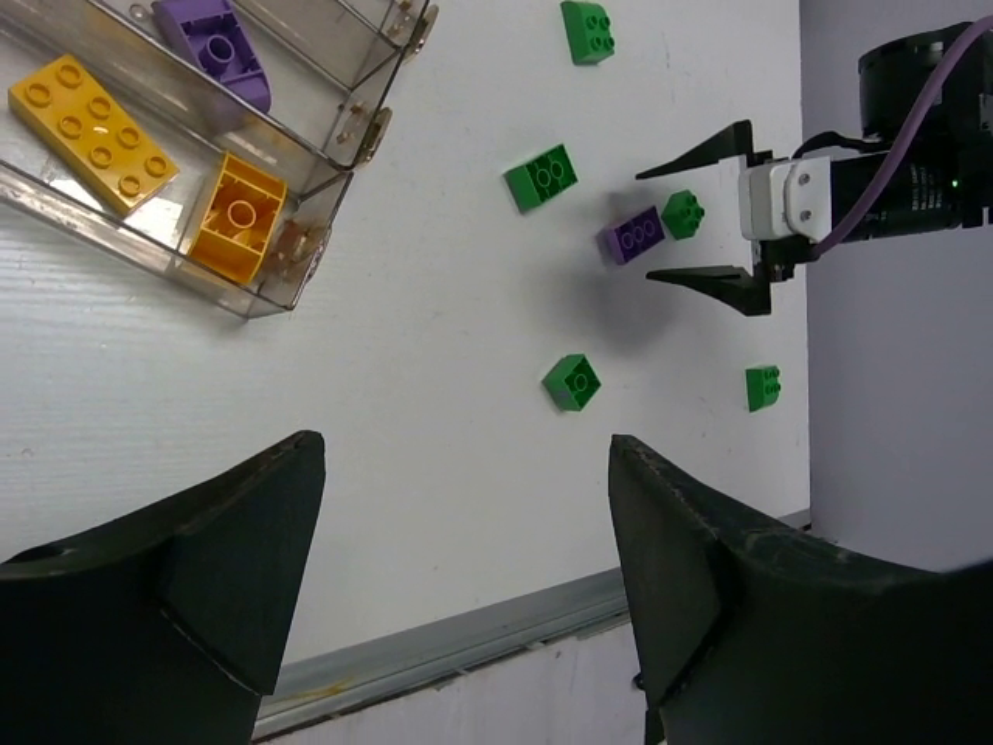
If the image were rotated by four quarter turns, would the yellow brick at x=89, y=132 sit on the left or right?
left
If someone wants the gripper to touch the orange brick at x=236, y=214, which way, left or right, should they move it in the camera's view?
left
